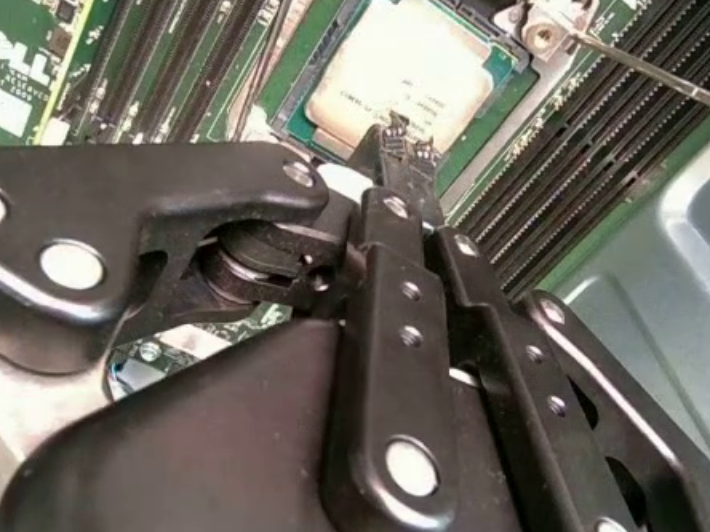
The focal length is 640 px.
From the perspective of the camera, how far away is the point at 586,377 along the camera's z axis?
11.4 cm

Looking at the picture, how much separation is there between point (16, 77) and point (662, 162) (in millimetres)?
193

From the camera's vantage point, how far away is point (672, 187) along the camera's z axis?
0.669ft

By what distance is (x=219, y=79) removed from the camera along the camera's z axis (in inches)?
7.10

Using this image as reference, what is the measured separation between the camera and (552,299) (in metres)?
0.134

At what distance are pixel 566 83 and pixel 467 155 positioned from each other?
34mm

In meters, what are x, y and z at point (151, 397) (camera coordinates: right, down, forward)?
(-0.022, 0.014, 0.068)

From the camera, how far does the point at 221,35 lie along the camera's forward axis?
17.3 cm

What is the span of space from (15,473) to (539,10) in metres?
0.161

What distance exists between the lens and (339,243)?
121 millimetres

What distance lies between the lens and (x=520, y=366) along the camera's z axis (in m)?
0.095

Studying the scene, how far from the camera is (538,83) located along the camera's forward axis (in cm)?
18.4

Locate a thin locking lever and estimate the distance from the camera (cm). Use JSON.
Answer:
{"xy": [666, 79], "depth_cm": 13.8}

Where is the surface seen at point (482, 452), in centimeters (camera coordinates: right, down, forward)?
(1.7, 2.6, 8.6)

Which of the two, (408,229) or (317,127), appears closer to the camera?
(408,229)

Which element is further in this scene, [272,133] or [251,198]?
[272,133]

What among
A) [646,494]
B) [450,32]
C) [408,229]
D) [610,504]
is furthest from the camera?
[450,32]
